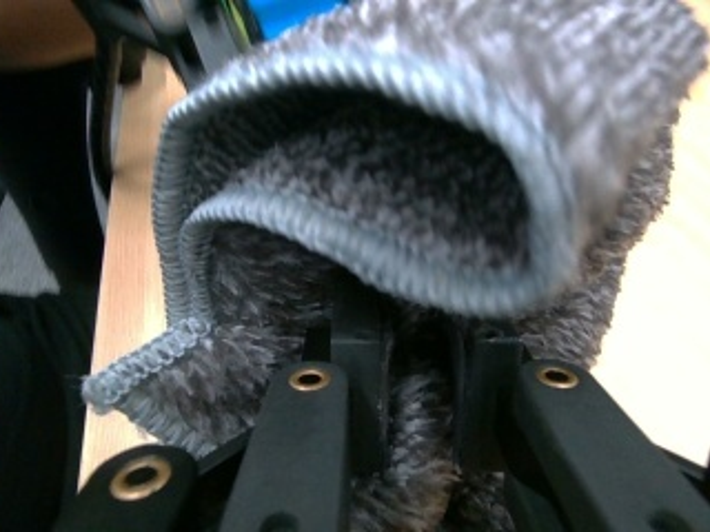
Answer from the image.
Find the distance between the spot at (325, 182) and the camera.
Options: 7.2 centimeters | 13.2 centimeters
7.2 centimeters
Find the distance between the spot at (384, 271) and the camera.
Options: 6.6 centimeters | 11.6 centimeters | 3.8 centimeters | 20.2 centimeters
6.6 centimeters
Find the distance between the cloth at (429, 189) and the camera.
Options: 2.9 centimeters | 6.6 centimeters | 1.9 centimeters | 4.4 centimeters
6.6 centimeters
Find the distance between the spot at (134, 58) and the camera.
Options: 62.0 centimeters | 37.7 centimeters | 22.9 centimeters | 102.1 centimeters
37.7 centimeters
Find the distance between the spot at (282, 420) and the camera.
Options: 2.8 centimeters | 6.1 centimeters
6.1 centimeters
Find the distance between the spot at (420, 158) and the camera.
Options: 11.6 centimeters | 3.8 centimeters | 6.7 centimeters
6.7 centimeters
